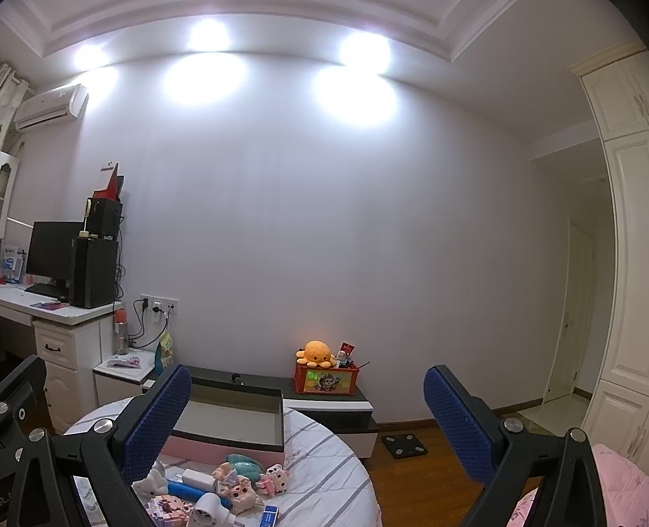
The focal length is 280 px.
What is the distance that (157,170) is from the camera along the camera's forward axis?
1419 millimetres

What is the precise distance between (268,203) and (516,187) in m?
2.094

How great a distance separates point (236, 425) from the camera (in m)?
0.488

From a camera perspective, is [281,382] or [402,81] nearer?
[281,382]

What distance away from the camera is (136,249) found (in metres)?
1.384

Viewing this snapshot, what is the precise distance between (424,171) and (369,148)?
1.376ft

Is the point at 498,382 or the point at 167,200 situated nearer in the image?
the point at 167,200

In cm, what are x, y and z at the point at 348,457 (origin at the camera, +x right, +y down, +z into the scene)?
(5.3, 36.7, 43.7)

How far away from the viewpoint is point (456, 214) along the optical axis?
5.997 feet

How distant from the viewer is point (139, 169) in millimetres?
1393

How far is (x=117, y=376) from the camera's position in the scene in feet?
3.260

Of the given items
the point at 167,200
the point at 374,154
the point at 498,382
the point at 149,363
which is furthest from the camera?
the point at 498,382

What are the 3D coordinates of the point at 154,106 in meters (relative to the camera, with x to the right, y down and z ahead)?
(-1.110, -1.100, 1.411)

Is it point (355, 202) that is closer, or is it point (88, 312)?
point (88, 312)

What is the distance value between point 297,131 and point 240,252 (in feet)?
2.728

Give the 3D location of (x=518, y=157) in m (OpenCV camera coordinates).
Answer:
(1.830, -1.033, 2.011)

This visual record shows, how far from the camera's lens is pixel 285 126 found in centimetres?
158.9

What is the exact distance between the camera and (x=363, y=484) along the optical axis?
35.7 cm

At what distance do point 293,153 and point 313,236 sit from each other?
523mm

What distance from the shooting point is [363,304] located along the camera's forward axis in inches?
65.51

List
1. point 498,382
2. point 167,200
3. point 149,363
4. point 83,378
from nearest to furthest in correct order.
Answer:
point 83,378, point 149,363, point 167,200, point 498,382

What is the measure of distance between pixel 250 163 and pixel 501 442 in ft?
5.544

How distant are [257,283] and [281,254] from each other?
0.211 meters
